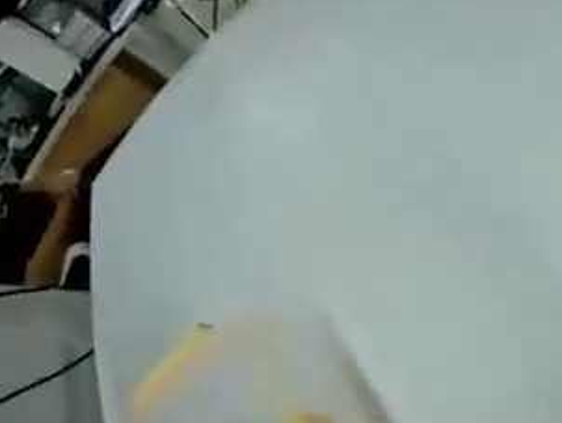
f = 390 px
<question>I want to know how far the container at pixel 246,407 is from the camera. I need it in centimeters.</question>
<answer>21.9 cm</answer>
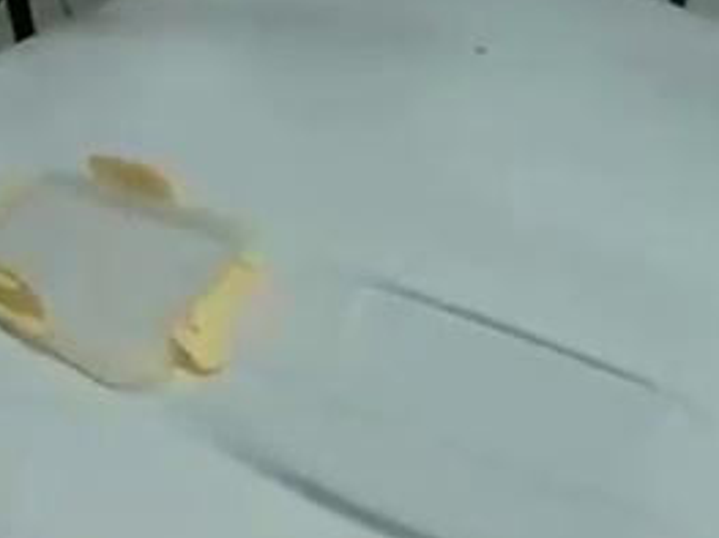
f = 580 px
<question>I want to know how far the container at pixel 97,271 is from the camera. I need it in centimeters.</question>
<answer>27.6 cm</answer>
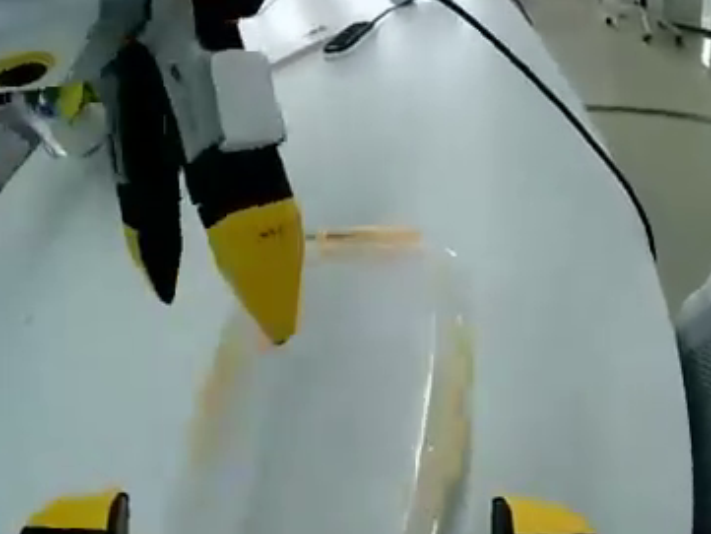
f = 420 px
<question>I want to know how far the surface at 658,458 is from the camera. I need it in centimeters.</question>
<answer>16.8 cm</answer>
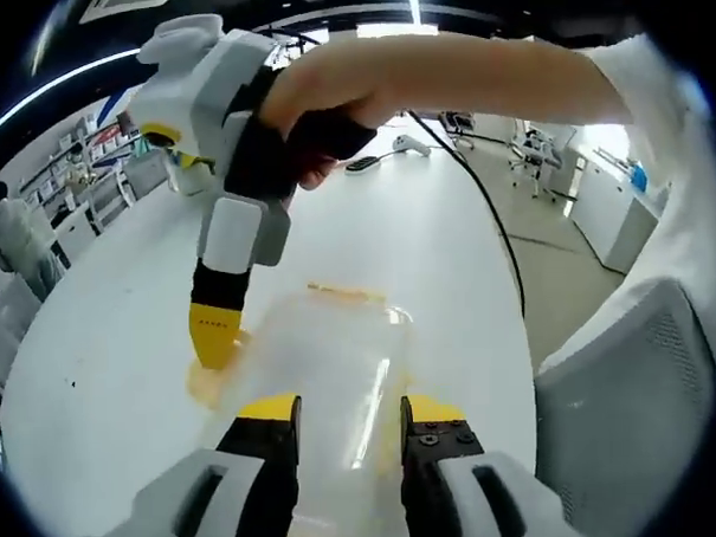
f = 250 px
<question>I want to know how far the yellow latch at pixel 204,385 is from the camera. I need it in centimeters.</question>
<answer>20.3 cm</answer>
